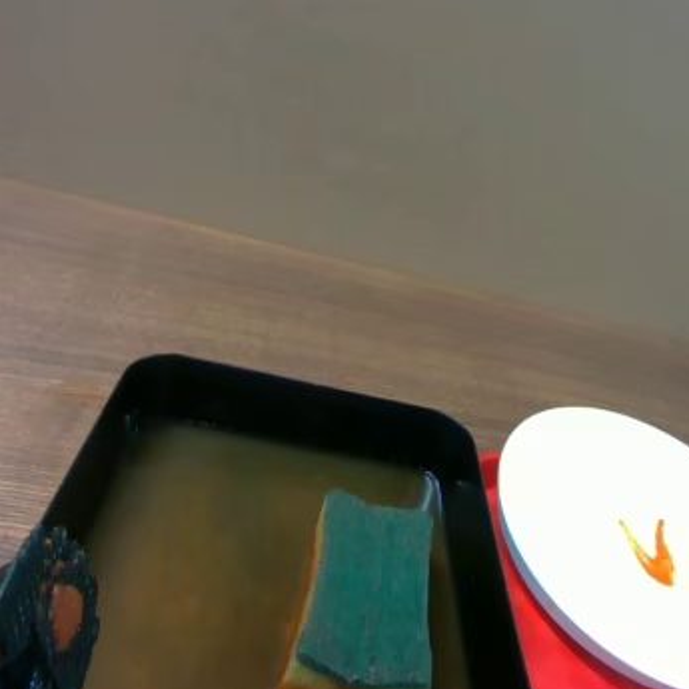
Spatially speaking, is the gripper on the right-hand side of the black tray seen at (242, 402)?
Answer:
yes
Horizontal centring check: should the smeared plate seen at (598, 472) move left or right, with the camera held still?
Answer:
left
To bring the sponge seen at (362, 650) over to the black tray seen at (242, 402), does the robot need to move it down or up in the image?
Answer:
up
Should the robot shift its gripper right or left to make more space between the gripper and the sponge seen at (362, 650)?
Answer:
right
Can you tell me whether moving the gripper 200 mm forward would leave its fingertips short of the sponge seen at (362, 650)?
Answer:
no
